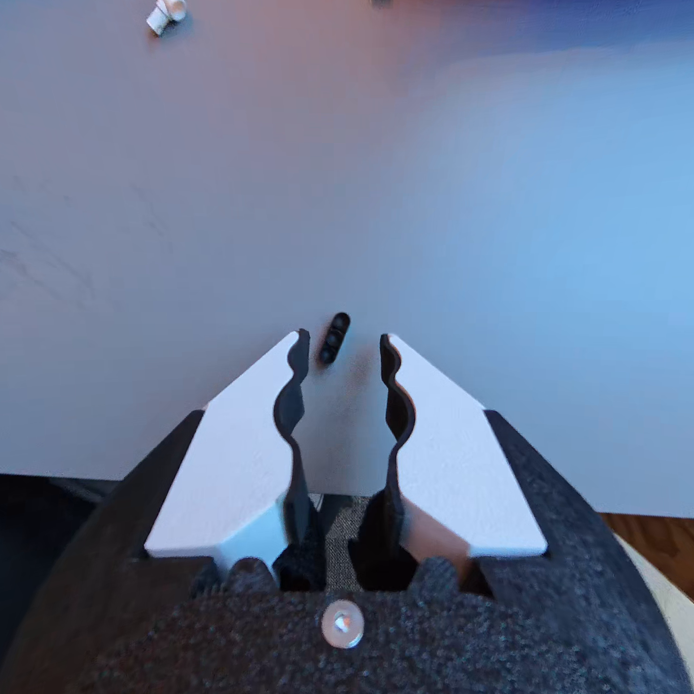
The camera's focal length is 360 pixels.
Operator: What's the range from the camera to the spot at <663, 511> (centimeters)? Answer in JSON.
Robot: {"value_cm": 16.3}
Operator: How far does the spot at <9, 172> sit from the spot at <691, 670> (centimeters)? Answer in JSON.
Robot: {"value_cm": 169.3}
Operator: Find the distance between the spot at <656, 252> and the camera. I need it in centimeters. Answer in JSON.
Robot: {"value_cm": 15.2}
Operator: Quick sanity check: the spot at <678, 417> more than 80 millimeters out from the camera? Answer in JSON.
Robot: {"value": true}
